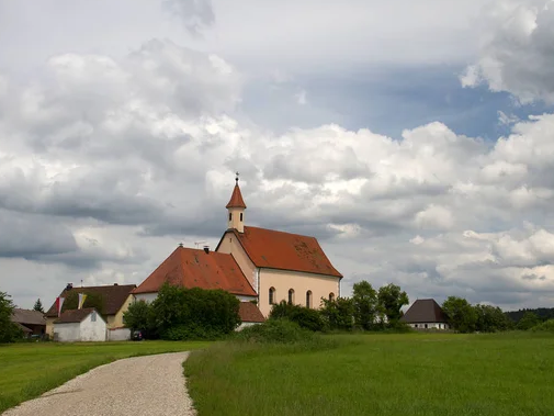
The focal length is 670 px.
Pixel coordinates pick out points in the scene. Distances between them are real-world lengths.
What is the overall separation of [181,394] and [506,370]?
11325mm

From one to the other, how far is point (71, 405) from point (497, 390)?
11239 millimetres

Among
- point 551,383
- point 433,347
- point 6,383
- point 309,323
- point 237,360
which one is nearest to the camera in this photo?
point 551,383

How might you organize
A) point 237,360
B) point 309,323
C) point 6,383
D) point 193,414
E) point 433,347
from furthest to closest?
point 309,323
point 433,347
point 237,360
point 6,383
point 193,414

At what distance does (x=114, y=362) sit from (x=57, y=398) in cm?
1418

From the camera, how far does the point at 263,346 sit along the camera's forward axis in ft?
122

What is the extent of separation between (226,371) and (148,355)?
17.5 metres

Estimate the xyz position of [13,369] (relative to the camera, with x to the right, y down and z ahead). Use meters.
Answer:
(-11.72, 7.19, 30.11)

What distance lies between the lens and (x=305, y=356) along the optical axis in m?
33.7

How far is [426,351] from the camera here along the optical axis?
113 feet

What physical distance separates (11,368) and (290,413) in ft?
70.7

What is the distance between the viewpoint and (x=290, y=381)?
20686 millimetres

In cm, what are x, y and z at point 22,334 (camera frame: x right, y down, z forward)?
(-2941, 1461, 7813)

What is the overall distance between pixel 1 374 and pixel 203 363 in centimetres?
837

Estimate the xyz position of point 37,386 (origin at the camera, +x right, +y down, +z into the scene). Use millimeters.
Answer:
(-7372, 5520, 20831)

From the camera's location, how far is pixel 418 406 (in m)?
15.3

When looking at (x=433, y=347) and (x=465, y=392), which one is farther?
(x=433, y=347)

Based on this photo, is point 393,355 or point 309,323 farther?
point 309,323

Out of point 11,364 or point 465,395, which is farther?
point 11,364

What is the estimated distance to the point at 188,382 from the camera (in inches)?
865

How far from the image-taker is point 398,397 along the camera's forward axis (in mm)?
16912

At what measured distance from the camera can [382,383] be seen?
20.2 meters

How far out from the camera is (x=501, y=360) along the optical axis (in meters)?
26.5
